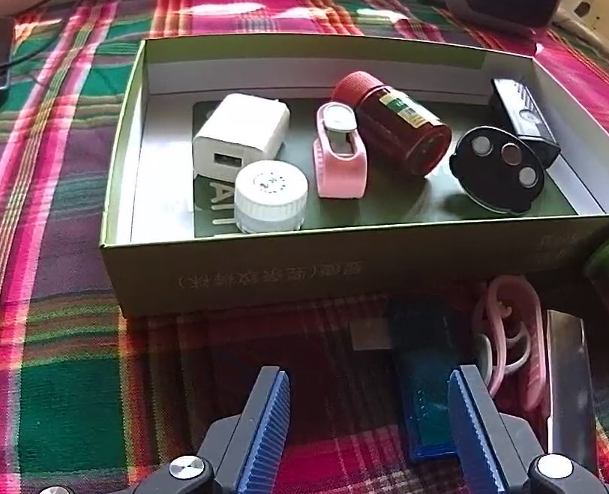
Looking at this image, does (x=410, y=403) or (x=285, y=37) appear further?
(x=285, y=37)

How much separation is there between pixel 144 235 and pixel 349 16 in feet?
0.907

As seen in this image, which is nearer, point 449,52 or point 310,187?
point 310,187

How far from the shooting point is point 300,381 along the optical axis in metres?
0.141

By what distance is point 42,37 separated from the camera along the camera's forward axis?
0.970ft

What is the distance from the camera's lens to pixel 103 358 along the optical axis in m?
0.138

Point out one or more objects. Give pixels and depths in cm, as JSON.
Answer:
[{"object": "blue stick", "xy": [427, 387], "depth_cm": 13.0}, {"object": "pink clip", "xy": [341, 151], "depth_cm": 19.1}, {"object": "green box", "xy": [367, 267], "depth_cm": 15.1}, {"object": "black round disc", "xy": [499, 170], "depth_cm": 19.8}, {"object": "red bottle", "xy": [405, 121], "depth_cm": 19.1}, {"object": "white round jar", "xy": [271, 196], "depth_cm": 16.4}]

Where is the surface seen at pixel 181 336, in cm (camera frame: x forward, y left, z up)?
(14.7, 4.1, -2.9)

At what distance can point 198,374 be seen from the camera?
139mm

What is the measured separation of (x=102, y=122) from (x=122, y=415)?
15.6 centimetres

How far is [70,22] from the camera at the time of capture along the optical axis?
1.039 ft

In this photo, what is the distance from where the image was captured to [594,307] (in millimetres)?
173

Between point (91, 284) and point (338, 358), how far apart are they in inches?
3.64

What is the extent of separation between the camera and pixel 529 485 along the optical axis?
0.067 meters

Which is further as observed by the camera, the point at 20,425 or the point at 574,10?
the point at 574,10

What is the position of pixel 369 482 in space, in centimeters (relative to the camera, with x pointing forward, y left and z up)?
(12.1, -1.7, -6.8)

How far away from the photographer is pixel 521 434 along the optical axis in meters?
0.081

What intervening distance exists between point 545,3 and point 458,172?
30.8 centimetres
